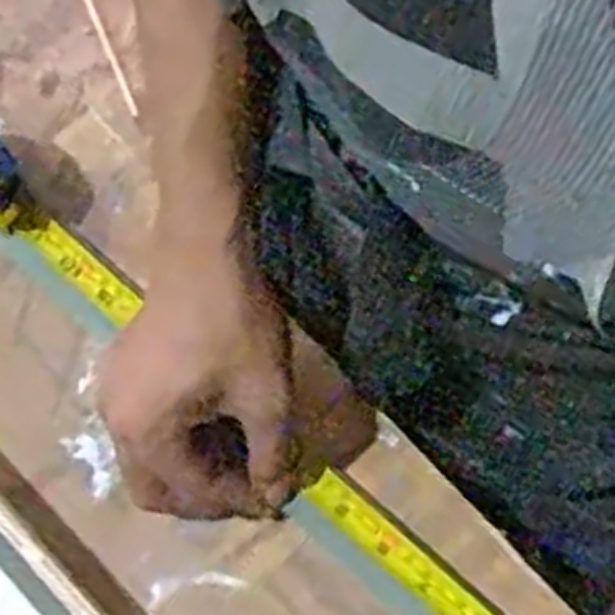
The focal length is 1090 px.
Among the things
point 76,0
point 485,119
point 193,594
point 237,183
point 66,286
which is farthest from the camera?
point 76,0

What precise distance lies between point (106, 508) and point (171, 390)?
0.319ft

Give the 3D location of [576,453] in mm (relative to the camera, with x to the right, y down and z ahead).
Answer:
(121, 66, 486)

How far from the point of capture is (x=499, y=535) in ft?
1.63

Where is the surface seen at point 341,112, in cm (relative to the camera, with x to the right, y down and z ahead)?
(1.2, -6.6, 37.9)

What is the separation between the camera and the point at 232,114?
0.42 meters

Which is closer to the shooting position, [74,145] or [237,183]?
[237,183]

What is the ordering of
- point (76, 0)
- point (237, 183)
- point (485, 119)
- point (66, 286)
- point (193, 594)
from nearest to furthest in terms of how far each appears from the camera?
point (485, 119) < point (237, 183) < point (193, 594) < point (66, 286) < point (76, 0)

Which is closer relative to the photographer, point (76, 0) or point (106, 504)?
point (106, 504)

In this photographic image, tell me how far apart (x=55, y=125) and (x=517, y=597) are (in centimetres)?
33.4

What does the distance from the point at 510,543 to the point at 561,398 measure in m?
0.08

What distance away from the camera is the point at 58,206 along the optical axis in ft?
1.86

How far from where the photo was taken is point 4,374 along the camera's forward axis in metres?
0.54

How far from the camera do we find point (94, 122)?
58.5 cm

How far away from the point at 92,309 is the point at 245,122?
16.6cm

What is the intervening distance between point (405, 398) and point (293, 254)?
0.10m

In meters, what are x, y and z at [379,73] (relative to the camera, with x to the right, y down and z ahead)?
(0.023, -0.073, 0.350)

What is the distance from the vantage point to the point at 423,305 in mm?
439

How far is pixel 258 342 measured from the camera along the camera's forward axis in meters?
0.45

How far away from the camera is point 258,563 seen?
49.9 cm

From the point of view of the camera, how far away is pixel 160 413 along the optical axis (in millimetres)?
447

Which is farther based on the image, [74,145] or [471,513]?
[74,145]

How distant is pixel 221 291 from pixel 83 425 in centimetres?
12.8
